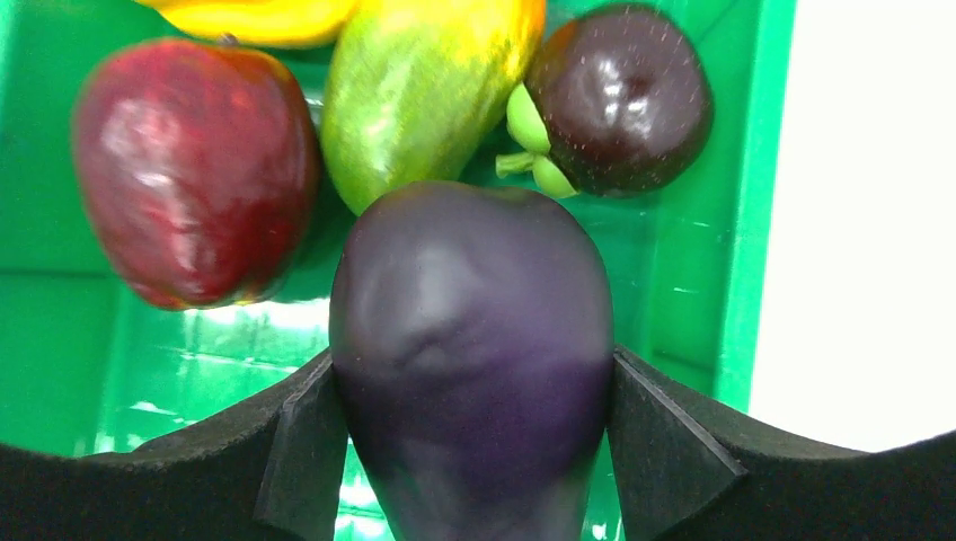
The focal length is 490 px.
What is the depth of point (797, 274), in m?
0.21
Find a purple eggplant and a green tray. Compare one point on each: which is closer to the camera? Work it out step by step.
Purple eggplant: pixel (472, 335), depth ≈ 10.1 cm
Green tray: pixel (121, 371), depth ≈ 20.4 cm
Depths: 10.1 < 20.4
Closer: purple eggplant
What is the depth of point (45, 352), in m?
0.17
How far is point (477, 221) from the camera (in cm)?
10.9
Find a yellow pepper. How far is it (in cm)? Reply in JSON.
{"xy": [270, 23], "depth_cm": 17.0}
